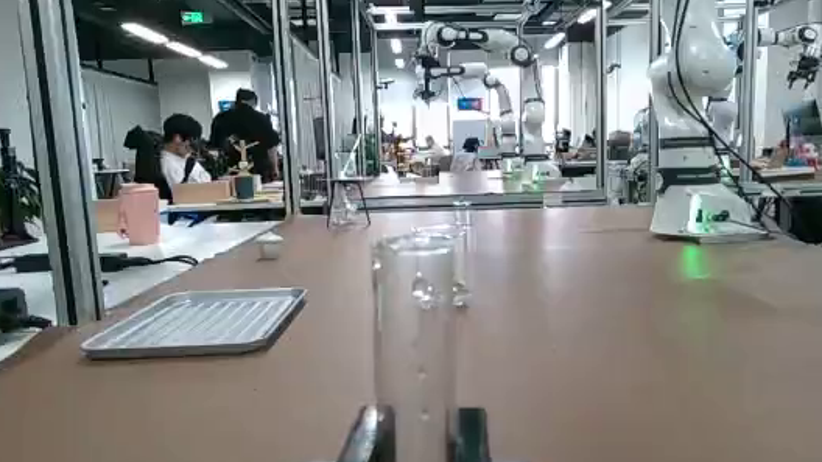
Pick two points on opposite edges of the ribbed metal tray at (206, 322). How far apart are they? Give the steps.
Actual span ≈ 20.7 cm
Opposite edges: (110, 326), (292, 319)
Span in pixels = √((292 − 110)² + (326 − 319)²) = 182 px
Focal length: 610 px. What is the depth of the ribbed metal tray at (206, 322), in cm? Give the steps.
Depth = focal length × actual span ÷ span in pixels = 610 × 20.7 ÷ 182 = 69.4 cm
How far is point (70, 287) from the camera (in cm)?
72.6
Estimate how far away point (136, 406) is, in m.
0.50
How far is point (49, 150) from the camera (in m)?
0.70
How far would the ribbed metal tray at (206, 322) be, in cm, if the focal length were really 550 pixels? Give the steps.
Depth = focal length × actual span ÷ span in pixels = 550 × 20.7 ÷ 182 = 62.6 cm
